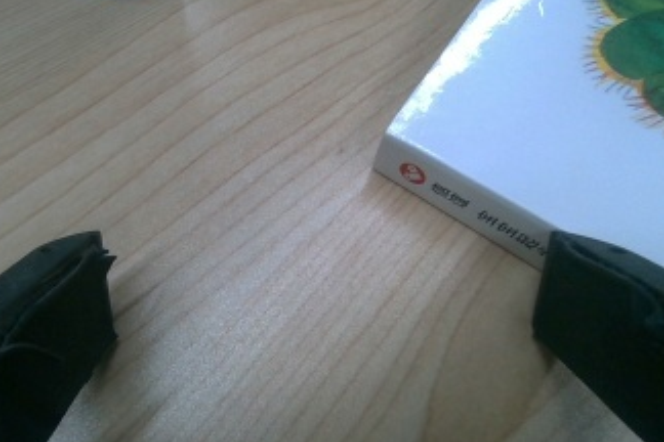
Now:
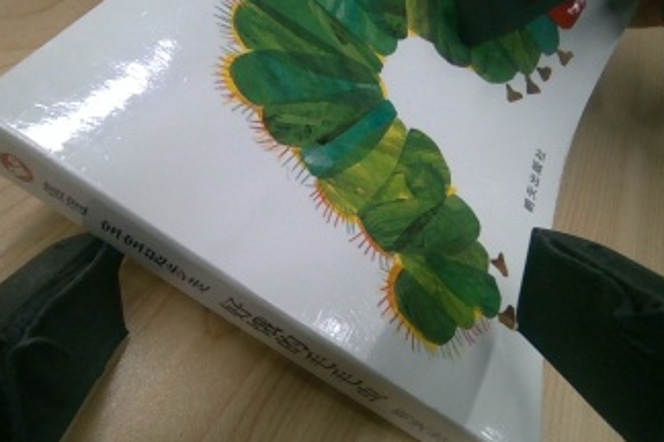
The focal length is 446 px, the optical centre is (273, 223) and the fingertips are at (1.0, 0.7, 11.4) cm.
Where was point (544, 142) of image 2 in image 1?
out of view
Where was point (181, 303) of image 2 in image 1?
[519, 270]
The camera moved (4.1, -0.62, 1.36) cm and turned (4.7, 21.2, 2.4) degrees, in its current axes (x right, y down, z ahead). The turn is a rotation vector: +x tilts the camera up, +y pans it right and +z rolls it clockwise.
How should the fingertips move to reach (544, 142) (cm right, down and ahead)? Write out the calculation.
Same point in image 1: out of view, so can't triangulate
Depth ≈ 13.8 cm
Right of the camera = (x − centre x) × depth ÷ focal length = (544 − 273) × 13.8 ÷ 446 = 8.4 cm
Down from the camera = (y − centre y) × depth ÷ focal length = (142 − 223) × 13.8 ÷ 446 = -2.5 cm
Offset = (right, down, depth) − fingertips = (8.4, -2.5, 13.8) − (1.0, 0.7, 11.4) = (7.4, -3.2, 2.4) cm
Would closing now pinch that exact spot? no
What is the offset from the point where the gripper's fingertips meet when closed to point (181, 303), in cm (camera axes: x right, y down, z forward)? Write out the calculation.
Same point in image 1: (519, 270)
Lens distortion: small
Corrected for the turn = (519, 270) rotated by (-4.7, -21.2, -2.4) degrees = (337, 294)
Disparity in x = 337 − 181 = 156 px
Pixels from centre = 337 − 273 = 64 px
Depth = (focal length × move right − pixels from centre × move ahead) ÷ disparity = (446 × 4.1 − 64 × 1.36) ÷ 156 = (1828.6 − 87.04) ÷ 156 = 1741.56 ÷ 156 = 11.2 cm
Right of the camera = (x − centre x) × depth ÷ focal length = (181 − 273) × 11.2 ÷ 446 = -2.3 cm
Down from the camera = (y − centre y) × depth ÷ focal length = (303 − 223) × 11.2 ÷ 446 = 2.0 cm
Offset = (right, down, depth) − fingertips = (-2.3, 2.0, 11.2) − (1.0, 0.7, 11.4) = (-3.3, 1.3, -0.2) cm
Would closing now pinch that exact spot? maybe
